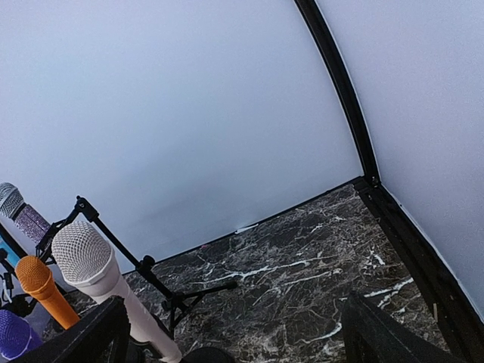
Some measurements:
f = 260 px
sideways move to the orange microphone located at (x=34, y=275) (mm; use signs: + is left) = 252
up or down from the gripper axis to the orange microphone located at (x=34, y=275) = down
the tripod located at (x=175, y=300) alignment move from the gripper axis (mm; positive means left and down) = (113, 306)
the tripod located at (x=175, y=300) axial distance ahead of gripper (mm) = 243
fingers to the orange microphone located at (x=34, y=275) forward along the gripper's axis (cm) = 11
